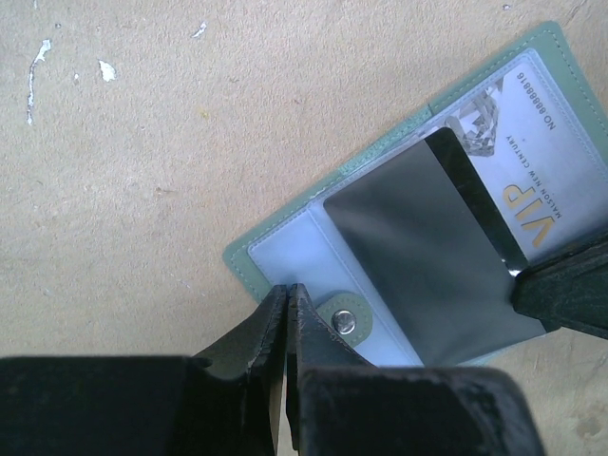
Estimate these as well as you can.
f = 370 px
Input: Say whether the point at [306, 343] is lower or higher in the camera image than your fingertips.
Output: lower
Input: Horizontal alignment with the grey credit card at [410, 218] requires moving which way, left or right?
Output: right
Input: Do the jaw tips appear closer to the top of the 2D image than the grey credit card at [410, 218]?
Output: no
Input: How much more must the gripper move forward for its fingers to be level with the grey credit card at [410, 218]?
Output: 21 millimeters
